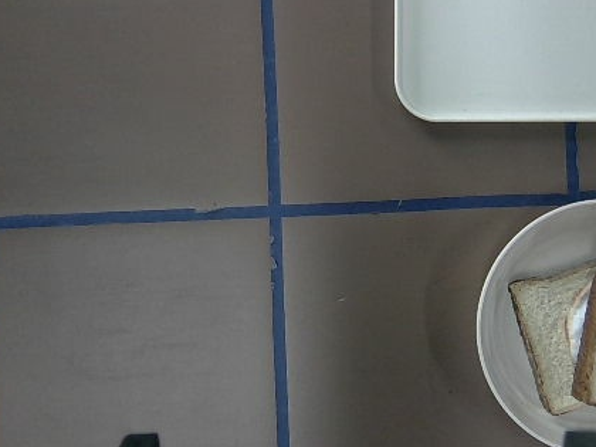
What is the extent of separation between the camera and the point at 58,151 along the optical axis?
1.737 feet

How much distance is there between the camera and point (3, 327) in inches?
21.00

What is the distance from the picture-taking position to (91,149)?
529 mm

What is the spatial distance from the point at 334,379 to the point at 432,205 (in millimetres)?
161

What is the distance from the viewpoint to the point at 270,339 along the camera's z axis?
1.742 ft

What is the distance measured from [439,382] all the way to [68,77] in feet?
1.26

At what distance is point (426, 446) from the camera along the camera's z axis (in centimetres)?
53.1

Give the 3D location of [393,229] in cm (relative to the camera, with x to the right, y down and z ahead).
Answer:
(7.7, 0.5, 52.7)

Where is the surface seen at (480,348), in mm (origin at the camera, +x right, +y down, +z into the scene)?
(138, 95, 498)

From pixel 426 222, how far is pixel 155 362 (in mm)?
245

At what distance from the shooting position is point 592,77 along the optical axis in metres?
0.52

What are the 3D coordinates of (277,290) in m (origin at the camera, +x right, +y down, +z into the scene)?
(-0.017, 0.054, 0.530)

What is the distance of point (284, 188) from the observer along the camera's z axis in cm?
52.8

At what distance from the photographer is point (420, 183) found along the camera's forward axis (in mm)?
526

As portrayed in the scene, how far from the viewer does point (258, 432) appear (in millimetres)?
533

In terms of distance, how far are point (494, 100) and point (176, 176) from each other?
0.26m

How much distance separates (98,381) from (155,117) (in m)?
0.22

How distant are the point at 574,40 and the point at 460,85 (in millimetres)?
97
